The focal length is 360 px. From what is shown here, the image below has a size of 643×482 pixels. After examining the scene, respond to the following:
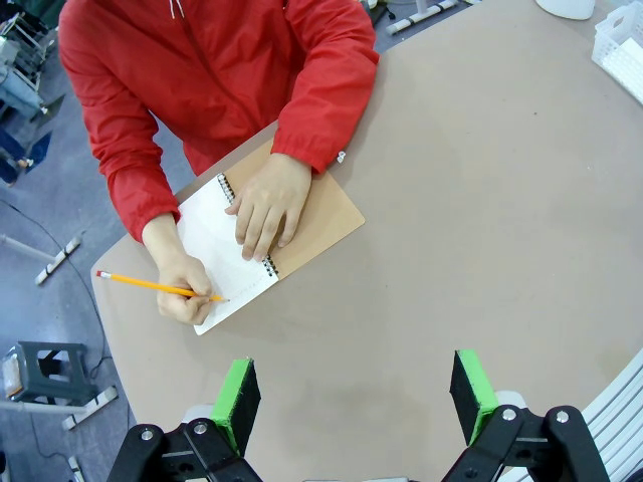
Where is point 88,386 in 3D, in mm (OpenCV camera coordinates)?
(-1130, 691, 1439)

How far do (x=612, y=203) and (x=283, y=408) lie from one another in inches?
20.10

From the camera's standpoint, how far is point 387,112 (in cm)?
51.3

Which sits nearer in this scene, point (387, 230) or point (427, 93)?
point (387, 230)

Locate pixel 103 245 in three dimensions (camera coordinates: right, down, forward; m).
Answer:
(-1.173, 0.003, 1.744)

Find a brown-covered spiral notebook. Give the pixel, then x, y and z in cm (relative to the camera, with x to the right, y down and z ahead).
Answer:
[323, 216], at (0.5, -3.8, 48.6)

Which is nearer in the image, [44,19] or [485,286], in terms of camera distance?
[485,286]

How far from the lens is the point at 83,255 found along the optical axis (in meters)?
1.77

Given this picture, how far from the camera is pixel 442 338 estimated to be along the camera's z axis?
15.52 inches

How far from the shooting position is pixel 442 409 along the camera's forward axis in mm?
368

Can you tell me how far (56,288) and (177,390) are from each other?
189.3 centimetres

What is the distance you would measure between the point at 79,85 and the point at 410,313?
0.60 m

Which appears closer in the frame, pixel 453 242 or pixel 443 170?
pixel 453 242

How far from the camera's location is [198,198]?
0.55 m

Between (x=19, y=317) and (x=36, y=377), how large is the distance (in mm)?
991

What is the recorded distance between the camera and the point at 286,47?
57.4 centimetres

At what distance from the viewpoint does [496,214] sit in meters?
0.42

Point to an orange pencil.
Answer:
(151, 285)

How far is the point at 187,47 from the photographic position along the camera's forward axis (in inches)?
19.35
